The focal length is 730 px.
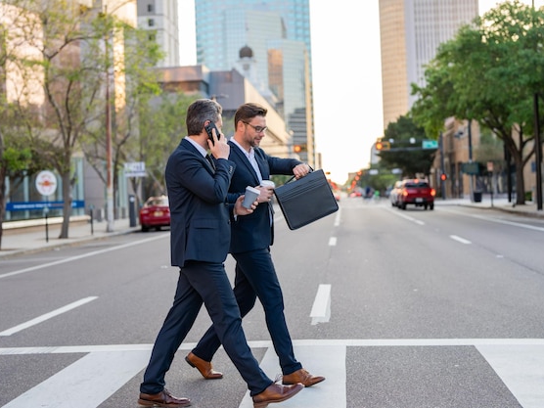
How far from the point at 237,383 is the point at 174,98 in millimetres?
45497

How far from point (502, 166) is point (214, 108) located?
2872 inches

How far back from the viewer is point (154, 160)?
4227 centimetres

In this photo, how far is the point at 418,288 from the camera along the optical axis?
9.66m

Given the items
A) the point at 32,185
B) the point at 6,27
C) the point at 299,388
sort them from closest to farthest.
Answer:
the point at 299,388 → the point at 6,27 → the point at 32,185

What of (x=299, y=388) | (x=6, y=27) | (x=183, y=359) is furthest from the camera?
(x=6, y=27)

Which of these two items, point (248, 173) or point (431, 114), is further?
point (431, 114)

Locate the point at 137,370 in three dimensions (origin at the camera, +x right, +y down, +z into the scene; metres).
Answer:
(-1.02, 1.26, 5.51)

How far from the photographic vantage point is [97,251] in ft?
64.7

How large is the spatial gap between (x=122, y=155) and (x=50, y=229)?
5315 mm

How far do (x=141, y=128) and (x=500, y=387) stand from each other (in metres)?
35.6

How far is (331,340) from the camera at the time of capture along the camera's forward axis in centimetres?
635

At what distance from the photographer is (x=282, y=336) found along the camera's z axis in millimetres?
4730

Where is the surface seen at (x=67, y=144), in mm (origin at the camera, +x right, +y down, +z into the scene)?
(-7139, -2079, 25392)

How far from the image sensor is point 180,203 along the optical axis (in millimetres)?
4457

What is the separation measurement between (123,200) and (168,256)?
125 ft

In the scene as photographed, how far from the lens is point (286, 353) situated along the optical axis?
472 centimetres

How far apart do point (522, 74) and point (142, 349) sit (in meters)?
25.0

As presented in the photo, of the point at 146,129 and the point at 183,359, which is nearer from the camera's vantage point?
the point at 183,359

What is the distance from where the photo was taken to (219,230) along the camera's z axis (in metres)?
4.41

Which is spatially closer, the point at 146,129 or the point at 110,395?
the point at 110,395

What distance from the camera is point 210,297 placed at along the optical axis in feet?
14.4

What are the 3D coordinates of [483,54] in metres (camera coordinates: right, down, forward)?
(9.10, -6.43, 31.19)
